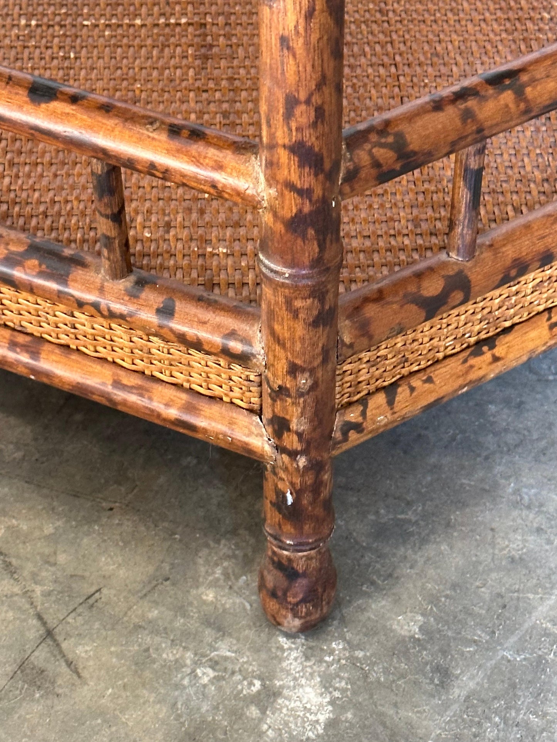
Jaw opening for the vertical bamboo spindle at 111,219?
1.3cm
Can you tell whether the bulbous turned foot at 297,587 is broader than 5cm?
(a) Yes
(b) No
b
Find the distance between the vertical bamboo spindle at 111,219 and the camera.
(a) 281.0cm
(b) 573.6cm
(c) 137.7cm
(d) 67.4cm
d
